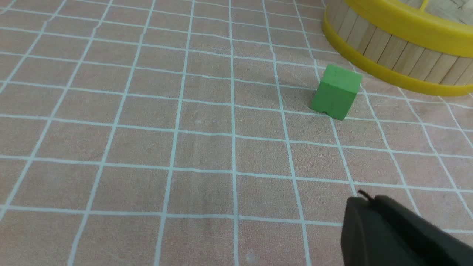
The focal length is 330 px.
grip width for the green cube:
3.5 cm
the green cube camera distance:
30.9 cm
